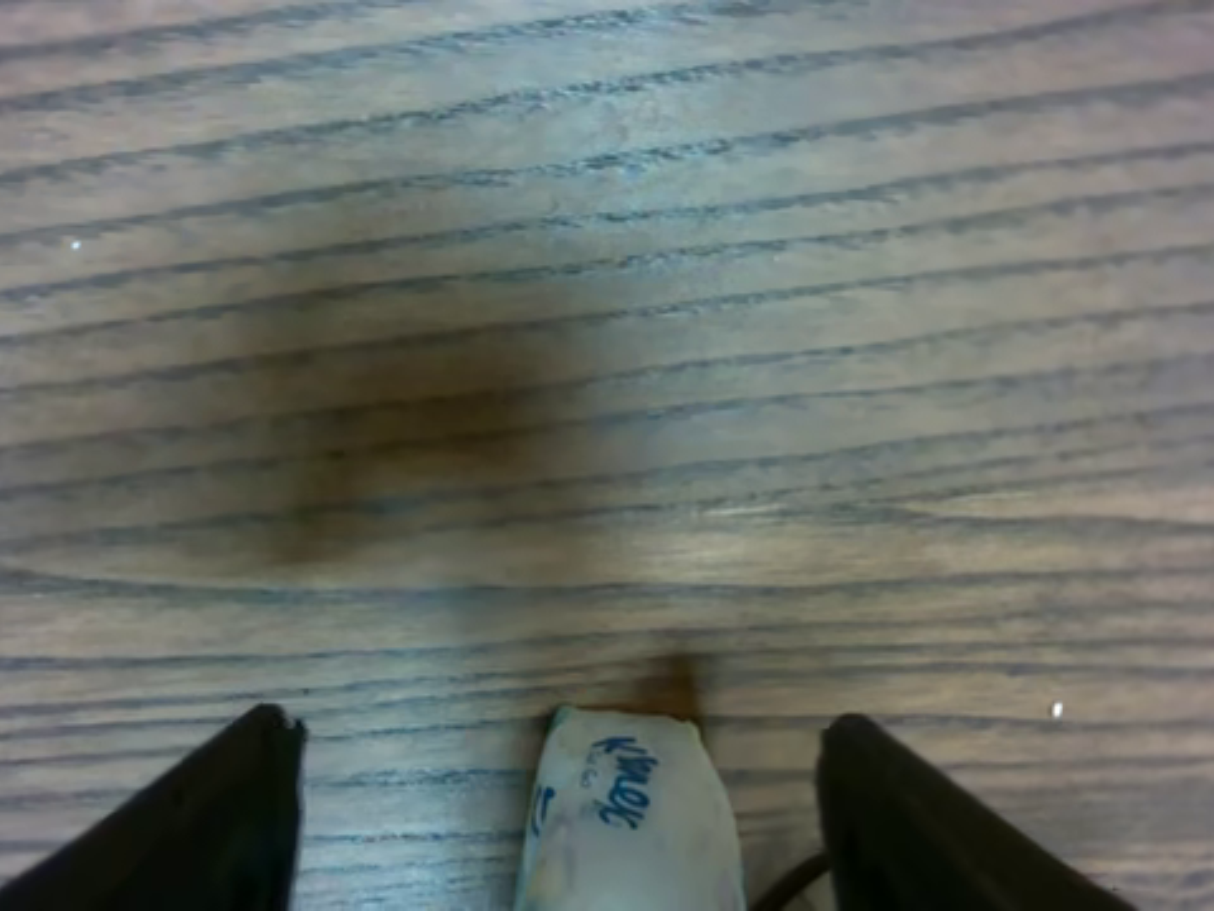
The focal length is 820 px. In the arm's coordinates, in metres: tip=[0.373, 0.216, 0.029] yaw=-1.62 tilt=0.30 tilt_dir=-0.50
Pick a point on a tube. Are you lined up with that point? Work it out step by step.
Tube: pixel (625, 816)
Where the gripper would land: (549, 640)
Offset right in the picture ~ 0.005 m
Offset up in the picture ~ -0.010 m
Picture right, in the arm's axes = (cos(yaw), sin(yaw)) = (cos(-1.62), sin(-1.62)) = (-0.049, -0.999)
Picture up, in the arm's axes = (-sin(yaw), cos(yaw)) = (0.999, -0.049)
Move = offset right * picture right + offset up * picture up = 0.005 * (-0.049, -0.999) + (-0.010) * (0.999, -0.049) = (-0.010, -0.005) m
Goal = tip + move = (0.373, 0.216) + (-0.010, -0.005) = (0.363, 0.211) m
Length of the move = sqrt((-0.010)**2 + (-0.005)**2) = 0.011 m
Lined up (within 0.02 m)? 0.011 < 0.02, so yes
